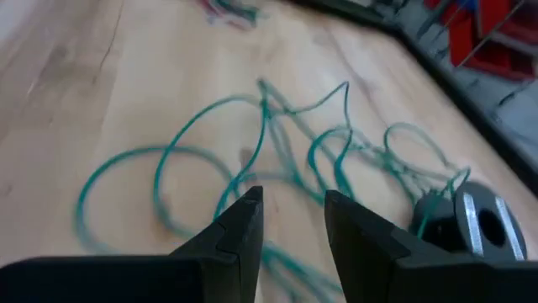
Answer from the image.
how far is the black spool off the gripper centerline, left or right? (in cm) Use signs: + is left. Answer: -12.1
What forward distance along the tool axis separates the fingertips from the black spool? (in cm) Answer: 5.3
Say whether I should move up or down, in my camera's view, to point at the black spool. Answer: down
